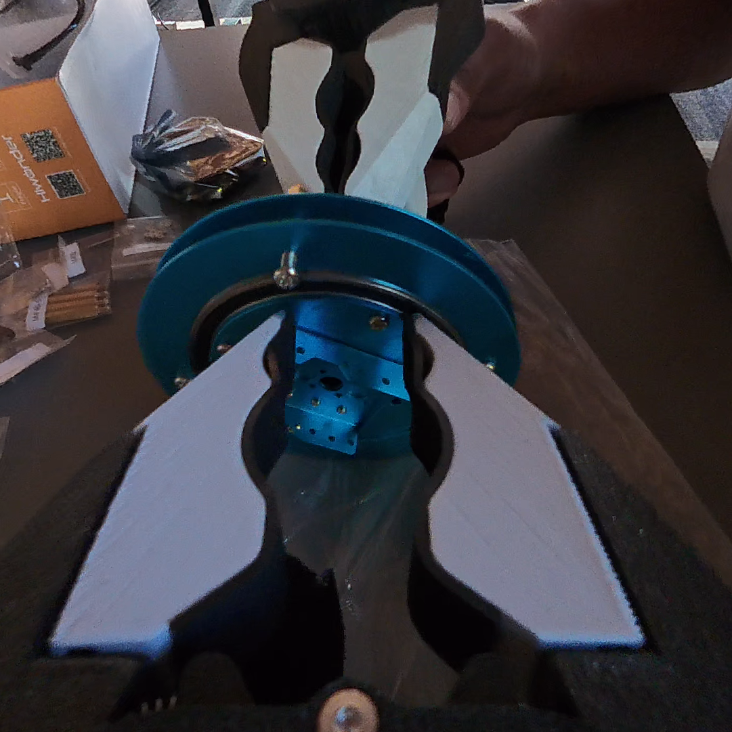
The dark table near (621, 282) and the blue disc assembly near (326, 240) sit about 20 cm from each other.
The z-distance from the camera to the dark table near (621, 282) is 28 cm.
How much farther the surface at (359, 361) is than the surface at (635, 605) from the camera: 10 cm.
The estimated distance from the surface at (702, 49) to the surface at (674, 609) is 41 cm.
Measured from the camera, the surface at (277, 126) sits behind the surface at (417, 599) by 11 cm.
